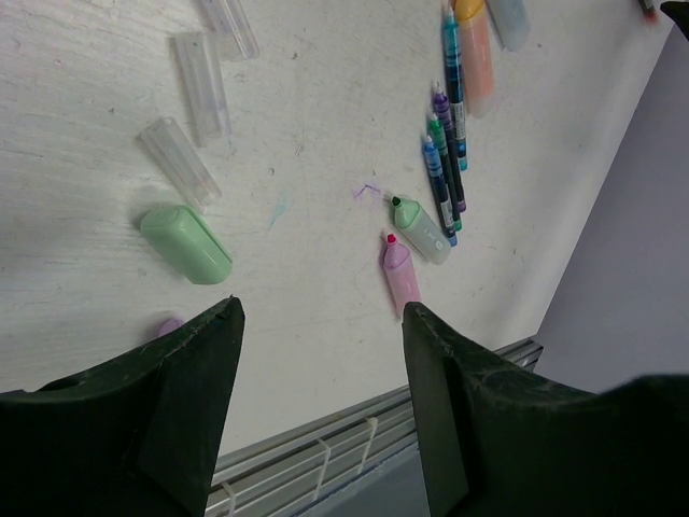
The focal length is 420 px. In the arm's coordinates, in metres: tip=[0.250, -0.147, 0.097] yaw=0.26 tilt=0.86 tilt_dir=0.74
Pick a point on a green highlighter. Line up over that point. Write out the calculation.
Green highlighter: at (176, 231)
Spot straight below the gripper: (221, 248)
Error right in the image ~ -0.019 m
Error up in the image ~ 0.015 m
Image right, in the arm's axes = (cos(yaw), sin(yaw)) = (cos(0.26), sin(0.26)) = (0.966, 0.257)
Image up, in the arm's axes = (-sin(yaw), cos(yaw)) = (-0.257, 0.966)
Move = error right * image right + error up * image up = -0.019 * (0.966, 0.257) + 0.015 * (-0.257, 0.966) = (-0.022, 0.010) m
Goal = tip + move = (0.250, -0.147) + (-0.022, 0.010) = (0.228, -0.137) m
Distance to move = sqrt((-0.022)**2 + 0.010**2) = 0.024 m
Lined up already (within 0.02 m)? 0.024 >= 0.02, so no
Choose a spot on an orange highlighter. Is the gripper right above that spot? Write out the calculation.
Orange highlighter: at (472, 42)
Spot straight below the gripper: (221, 248)
Error right in the image ~ 0.199 m
Error up in the image ~ 0.075 m
Image right, in the arm's axes = (cos(yaw), sin(yaw)) = (cos(0.26), sin(0.26)) = (0.966, 0.257)
Image up, in the arm's axes = (-sin(yaw), cos(yaw)) = (-0.257, 0.966)
Move = error right * image right + error up * image up = 0.199 * (0.966, 0.257) + 0.075 * (-0.257, 0.966) = (0.173, 0.124) m
Goal = tip + move = (0.250, -0.147) + (0.173, 0.124) = (0.423, -0.023) m
Distance to move = sqrt(0.173**2 + 0.124**2) = 0.213 m
Lined up (within 0.02 m)? 0.213 >= 0.02, so no
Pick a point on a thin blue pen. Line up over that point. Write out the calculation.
Thin blue pen: at (441, 194)
Spot straight below the gripper: (221, 248)
Error right in the image ~ 0.195 m
Error up in the image ~ -0.030 m (as if seen from straight overhead; perspective puts the point's pixel above the landing spot)
Image right, in the arm's axes = (cos(yaw), sin(yaw)) = (cos(0.26), sin(0.26)) = (0.966, 0.257)
Image up, in the arm's axes = (-sin(yaw), cos(yaw)) = (-0.257, 0.966)
Move = error right * image right + error up * image up = 0.195 * (0.966, 0.257) + (-0.030) * (-0.257, 0.966) = (0.196, 0.021) m
Goal = tip + move = (0.250, -0.147) + (0.196, 0.021) = (0.446, -0.126) m
Distance to move = sqrt(0.196**2 + 0.021**2) = 0.197 m
Lined up already (within 0.02 m)? 0.197 >= 0.02, so no
